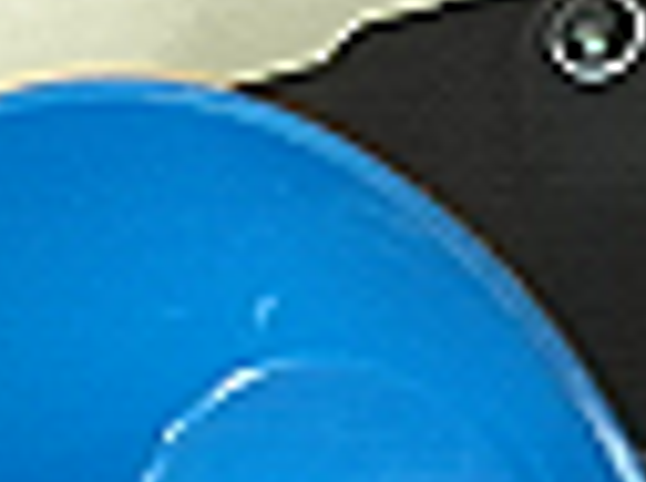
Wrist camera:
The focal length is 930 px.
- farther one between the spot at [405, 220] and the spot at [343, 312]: the spot at [343, 312]
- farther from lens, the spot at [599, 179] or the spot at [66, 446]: the spot at [599, 179]
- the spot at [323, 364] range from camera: 0.18 meters
